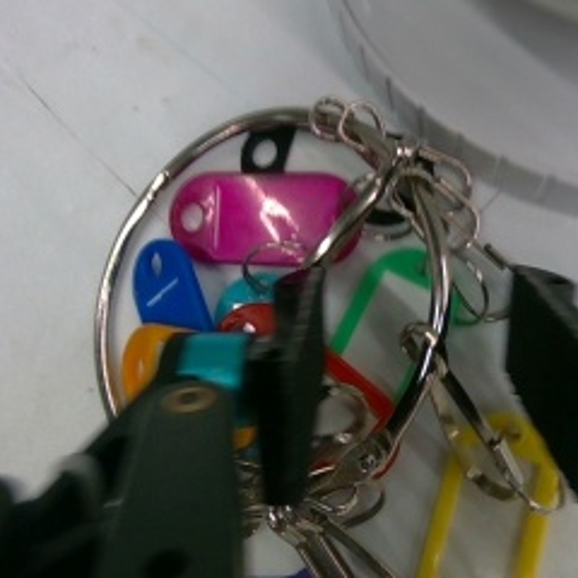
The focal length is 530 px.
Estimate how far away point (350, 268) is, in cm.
12.0
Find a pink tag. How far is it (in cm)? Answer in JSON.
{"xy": [251, 217], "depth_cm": 12.0}
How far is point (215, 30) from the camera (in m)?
0.14
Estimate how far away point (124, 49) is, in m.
0.14
